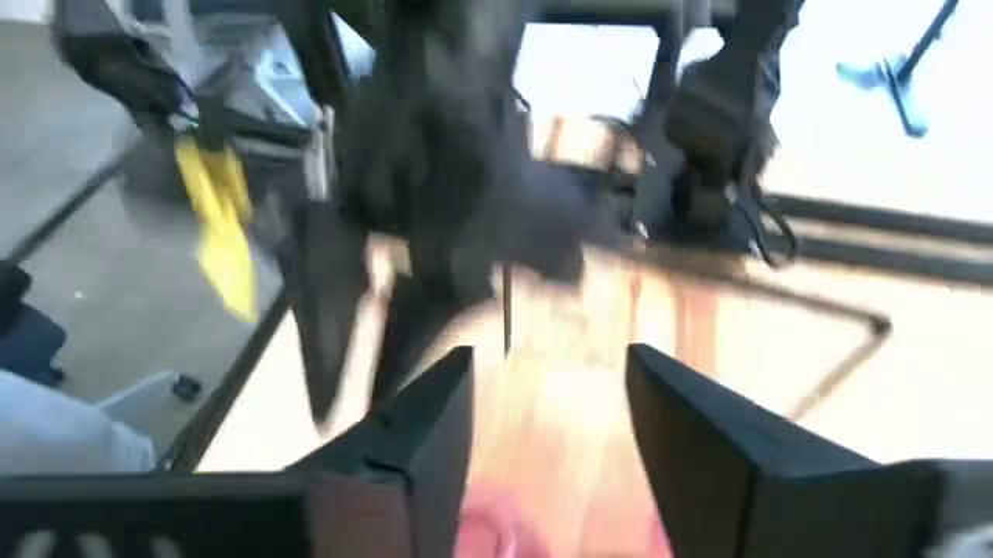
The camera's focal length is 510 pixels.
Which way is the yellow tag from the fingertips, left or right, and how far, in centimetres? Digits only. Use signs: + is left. 9.2
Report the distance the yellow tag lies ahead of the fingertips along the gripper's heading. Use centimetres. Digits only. 4.4
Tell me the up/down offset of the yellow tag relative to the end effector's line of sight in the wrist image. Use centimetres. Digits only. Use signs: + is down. -3.5
